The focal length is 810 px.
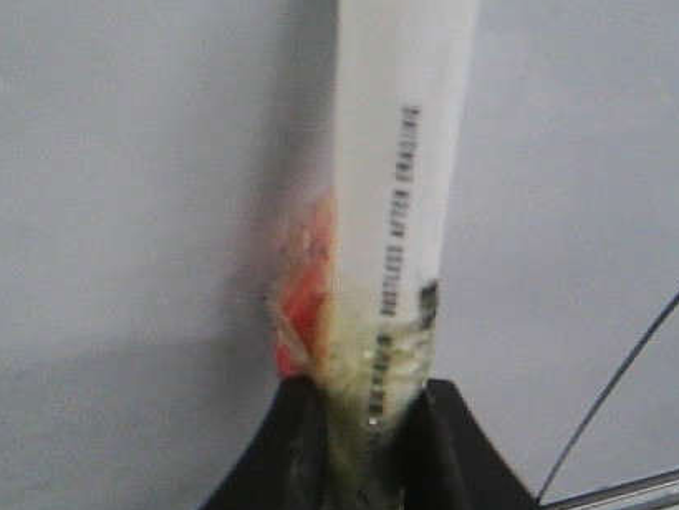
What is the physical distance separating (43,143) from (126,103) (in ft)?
0.037

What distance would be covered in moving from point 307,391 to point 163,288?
34mm

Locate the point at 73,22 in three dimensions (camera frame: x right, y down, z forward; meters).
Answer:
(-0.030, -0.026, 0.091)

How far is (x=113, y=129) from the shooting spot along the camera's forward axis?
104mm

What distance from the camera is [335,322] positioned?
10.9 centimetres

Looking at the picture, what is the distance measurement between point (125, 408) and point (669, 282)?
0.118 m

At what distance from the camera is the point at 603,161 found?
140mm

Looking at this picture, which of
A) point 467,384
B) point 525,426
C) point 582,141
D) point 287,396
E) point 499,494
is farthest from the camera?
point 525,426

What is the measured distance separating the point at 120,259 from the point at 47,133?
0.025 meters

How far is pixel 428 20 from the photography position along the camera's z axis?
0.087 metres

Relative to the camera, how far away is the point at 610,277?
0.557ft

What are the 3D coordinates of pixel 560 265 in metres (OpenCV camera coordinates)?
(0.044, 0.002, 0.161)

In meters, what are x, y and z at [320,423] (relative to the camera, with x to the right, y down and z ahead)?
(-0.002, 0.020, 0.100)

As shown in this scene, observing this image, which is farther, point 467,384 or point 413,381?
point 467,384

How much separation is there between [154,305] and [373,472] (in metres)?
0.043

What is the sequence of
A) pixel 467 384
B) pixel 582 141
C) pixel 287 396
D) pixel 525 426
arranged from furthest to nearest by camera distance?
pixel 525 426
pixel 467 384
pixel 582 141
pixel 287 396

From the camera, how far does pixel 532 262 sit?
156mm

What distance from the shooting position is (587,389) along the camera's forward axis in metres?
0.207

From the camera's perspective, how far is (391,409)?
0.111 metres

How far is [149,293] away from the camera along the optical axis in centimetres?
12.8

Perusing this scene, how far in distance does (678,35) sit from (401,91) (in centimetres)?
5.8

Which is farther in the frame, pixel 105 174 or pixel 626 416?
pixel 626 416
